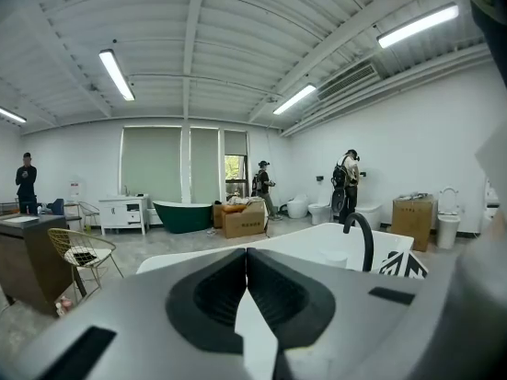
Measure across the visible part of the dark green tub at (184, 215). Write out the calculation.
True span ≈ 106.8 cm
Edges: (158, 216), (211, 219)
Span in the image = √((211 - 158)² + (219 - 216)²) = 53 px
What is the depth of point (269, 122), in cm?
370.5
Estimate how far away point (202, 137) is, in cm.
340.8
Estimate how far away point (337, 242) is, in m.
0.921
